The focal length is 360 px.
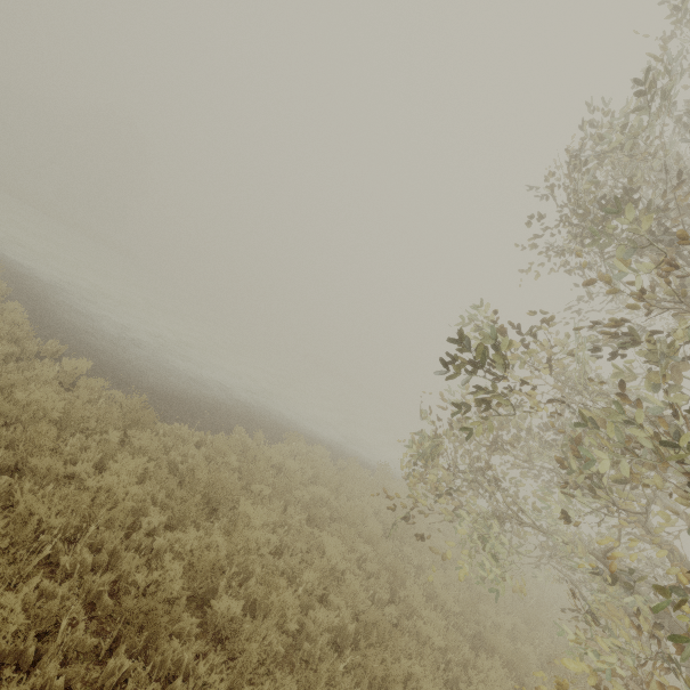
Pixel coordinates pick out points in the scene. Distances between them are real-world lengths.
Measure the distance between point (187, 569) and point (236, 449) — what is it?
4.64 meters

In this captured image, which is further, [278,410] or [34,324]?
[278,410]

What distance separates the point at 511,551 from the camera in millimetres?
7310

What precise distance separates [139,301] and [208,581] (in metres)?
24.3

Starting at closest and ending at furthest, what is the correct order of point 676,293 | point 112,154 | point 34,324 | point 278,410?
point 676,293 → point 34,324 → point 278,410 → point 112,154

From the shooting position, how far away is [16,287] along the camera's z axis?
1271 cm

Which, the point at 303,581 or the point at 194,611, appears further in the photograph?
the point at 303,581

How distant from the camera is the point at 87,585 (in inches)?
155

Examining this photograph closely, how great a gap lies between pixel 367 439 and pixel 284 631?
19166 mm

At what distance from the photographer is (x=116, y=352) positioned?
40.2 ft

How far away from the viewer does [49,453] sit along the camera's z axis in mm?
5029

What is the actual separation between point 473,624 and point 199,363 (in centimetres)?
1467

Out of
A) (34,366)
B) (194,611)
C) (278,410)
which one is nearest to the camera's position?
(194,611)

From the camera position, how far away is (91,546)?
4.56 meters

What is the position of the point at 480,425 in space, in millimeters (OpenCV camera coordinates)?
(1585, 951, 4202)

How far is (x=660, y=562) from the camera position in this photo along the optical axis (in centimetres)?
747

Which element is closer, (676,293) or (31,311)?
(676,293)

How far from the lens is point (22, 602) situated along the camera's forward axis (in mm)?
3363

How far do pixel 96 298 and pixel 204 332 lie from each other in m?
10.6
